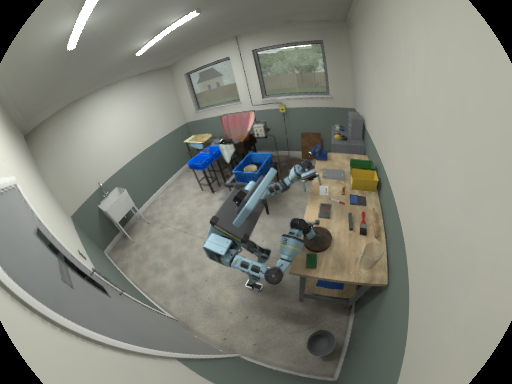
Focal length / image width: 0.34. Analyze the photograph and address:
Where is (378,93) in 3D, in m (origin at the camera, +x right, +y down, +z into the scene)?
(1.105, -0.889, 1.102)

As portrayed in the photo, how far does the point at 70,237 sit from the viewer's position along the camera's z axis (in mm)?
876

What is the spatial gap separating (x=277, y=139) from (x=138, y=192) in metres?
3.30

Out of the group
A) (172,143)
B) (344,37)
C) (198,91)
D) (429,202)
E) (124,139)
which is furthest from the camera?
(198,91)

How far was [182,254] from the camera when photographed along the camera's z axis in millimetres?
2242

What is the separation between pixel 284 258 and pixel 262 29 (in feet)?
11.71

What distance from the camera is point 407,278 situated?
0.52 metres

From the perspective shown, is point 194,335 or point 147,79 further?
point 147,79

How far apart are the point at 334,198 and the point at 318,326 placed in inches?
48.81

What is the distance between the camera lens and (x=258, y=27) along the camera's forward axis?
81.17 inches

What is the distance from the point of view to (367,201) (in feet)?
3.94

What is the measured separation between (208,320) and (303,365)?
3.562ft

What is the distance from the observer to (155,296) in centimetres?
172.9

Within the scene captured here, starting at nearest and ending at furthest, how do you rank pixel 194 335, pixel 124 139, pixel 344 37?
pixel 194 335 → pixel 344 37 → pixel 124 139

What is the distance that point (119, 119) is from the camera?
2.48m

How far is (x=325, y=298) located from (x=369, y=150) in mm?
1648

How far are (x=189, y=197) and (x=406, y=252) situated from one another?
3.45m

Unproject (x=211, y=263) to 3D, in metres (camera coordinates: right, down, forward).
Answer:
(-0.577, 0.927, 2.059)

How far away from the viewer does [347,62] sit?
6.824ft

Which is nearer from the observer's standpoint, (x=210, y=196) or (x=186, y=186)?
(x=210, y=196)

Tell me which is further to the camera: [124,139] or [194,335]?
[124,139]

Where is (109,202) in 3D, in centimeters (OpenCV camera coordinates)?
(-277.6, 19.9, 244.2)

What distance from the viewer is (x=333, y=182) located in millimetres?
1471
